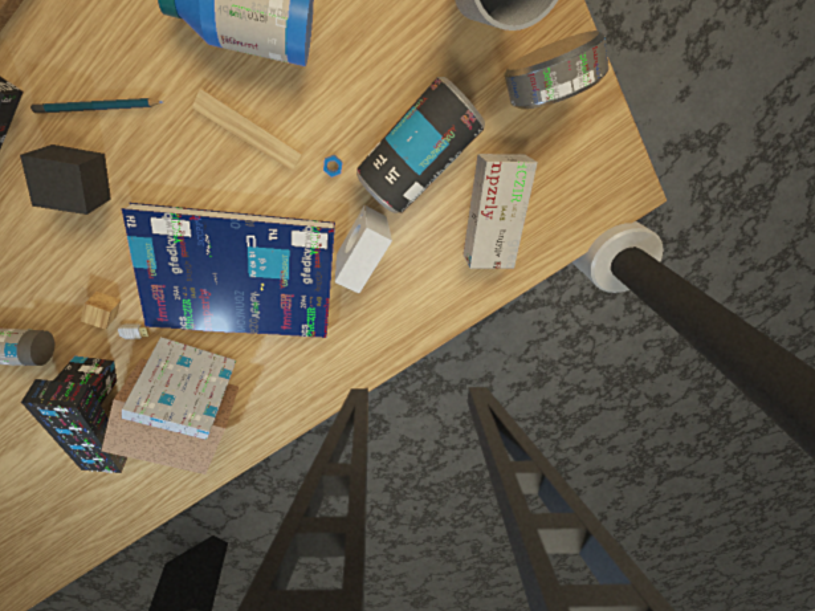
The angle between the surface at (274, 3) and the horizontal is 22°.
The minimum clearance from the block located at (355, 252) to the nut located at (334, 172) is 4.6 cm.
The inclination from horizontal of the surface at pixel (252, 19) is 7°.
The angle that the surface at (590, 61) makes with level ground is 19°.
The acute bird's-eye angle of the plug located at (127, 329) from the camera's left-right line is 5°.
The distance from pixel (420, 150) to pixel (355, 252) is 11.9 cm.
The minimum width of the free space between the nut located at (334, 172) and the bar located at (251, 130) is 2.4 cm.
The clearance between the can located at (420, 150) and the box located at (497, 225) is 2.7 cm.
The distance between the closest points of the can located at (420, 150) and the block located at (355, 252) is 2.0 cm.
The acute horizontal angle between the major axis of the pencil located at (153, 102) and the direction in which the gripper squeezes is 3°.
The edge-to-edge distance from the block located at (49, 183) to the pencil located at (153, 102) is 2.9 cm.
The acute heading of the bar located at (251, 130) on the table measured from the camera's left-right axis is 37°.
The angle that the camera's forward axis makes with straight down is 33°.
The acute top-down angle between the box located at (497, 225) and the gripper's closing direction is 88°.
